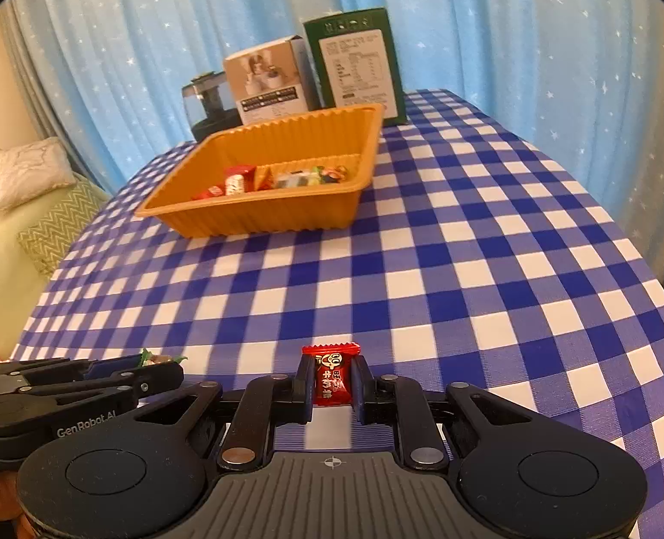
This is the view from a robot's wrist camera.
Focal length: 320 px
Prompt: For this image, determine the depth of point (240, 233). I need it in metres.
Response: 0.346 m.

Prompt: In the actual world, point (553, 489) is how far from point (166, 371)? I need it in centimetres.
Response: 19.3 cm.

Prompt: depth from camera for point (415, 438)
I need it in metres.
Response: 0.061 m.

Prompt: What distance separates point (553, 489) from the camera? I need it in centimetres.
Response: 3.7 cm.

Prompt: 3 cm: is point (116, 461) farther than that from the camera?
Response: Yes.

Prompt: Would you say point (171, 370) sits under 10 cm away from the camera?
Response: No.

